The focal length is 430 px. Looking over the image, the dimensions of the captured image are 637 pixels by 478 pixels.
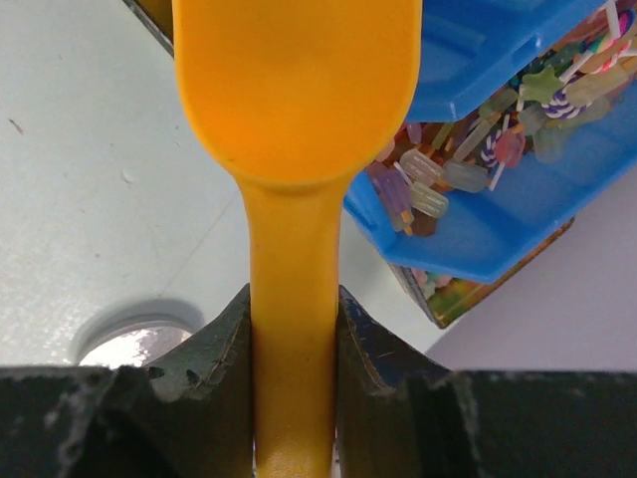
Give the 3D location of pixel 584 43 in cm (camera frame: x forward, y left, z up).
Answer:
(22.6, -13.7, 10.1)

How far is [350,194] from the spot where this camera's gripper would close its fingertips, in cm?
10.7

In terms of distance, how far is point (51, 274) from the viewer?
0.230 m

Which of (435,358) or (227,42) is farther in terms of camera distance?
(435,358)

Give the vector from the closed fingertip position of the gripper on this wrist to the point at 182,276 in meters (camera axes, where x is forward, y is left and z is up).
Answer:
(0.134, 0.082, -0.007)

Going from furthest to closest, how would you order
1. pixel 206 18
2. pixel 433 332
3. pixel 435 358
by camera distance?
pixel 435 358 > pixel 433 332 > pixel 206 18

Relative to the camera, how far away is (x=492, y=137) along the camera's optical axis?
269 millimetres

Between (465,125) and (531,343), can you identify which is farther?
(531,343)

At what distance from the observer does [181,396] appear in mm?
51

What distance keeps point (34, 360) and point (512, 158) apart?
327 mm

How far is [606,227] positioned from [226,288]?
0.552 m

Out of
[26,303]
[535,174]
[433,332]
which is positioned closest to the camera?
[26,303]

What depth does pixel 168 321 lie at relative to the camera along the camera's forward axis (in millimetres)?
298

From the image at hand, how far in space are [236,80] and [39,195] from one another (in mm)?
161

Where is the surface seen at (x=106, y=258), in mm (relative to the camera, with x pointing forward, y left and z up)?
(244, 124, -11)

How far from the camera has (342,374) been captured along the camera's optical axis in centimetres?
8.3

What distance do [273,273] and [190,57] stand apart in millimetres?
53

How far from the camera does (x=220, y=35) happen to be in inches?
3.64

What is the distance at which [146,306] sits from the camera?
283 mm

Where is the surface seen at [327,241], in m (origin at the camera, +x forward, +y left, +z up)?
(0.105, -0.002, -0.001)

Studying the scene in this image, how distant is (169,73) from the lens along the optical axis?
0.656 feet

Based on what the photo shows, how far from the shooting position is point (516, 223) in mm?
265

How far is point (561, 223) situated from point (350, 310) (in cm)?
20.5

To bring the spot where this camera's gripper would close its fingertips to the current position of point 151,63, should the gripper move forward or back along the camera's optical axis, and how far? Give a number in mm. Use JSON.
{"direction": "forward", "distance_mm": 44}

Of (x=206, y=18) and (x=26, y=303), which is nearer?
(x=206, y=18)

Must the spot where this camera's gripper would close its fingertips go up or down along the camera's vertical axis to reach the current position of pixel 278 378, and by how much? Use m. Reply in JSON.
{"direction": "down", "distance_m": 0.017}
